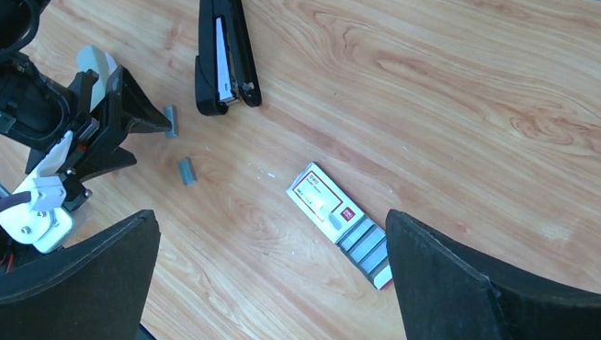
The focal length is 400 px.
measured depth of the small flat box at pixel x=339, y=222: 35.3 cm
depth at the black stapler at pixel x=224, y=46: 40.3 cm
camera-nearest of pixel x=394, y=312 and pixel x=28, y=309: pixel x=28, y=309
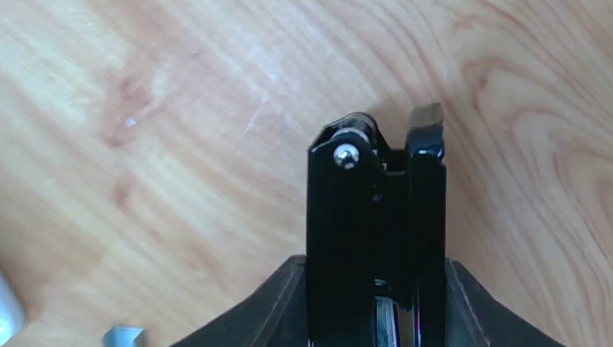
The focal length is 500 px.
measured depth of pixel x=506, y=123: 14.8 cm
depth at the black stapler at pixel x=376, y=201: 12.6 cm
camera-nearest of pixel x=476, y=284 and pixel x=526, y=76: pixel x=476, y=284
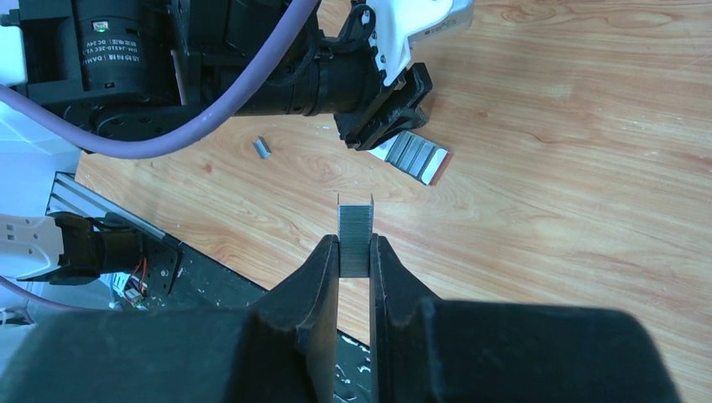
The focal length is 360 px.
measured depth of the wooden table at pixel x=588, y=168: 30.2 cm
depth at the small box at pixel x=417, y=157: 36.5 cm
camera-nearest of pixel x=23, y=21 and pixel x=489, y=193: pixel x=23, y=21
